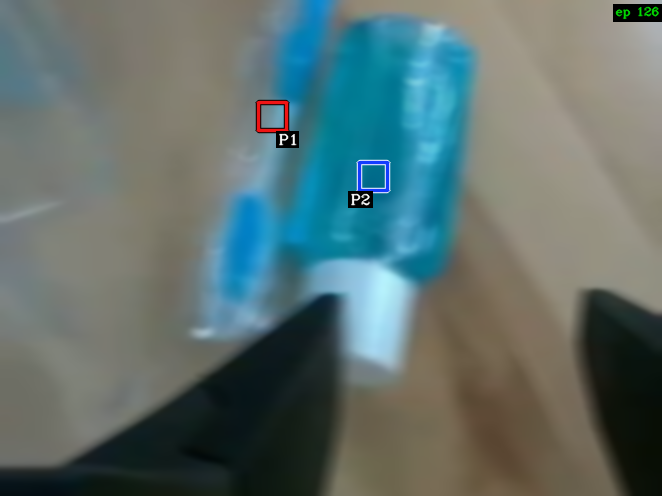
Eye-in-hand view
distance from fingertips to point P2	50mm.
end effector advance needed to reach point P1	73mm.
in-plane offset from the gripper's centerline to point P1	46mm left / 19mm up.
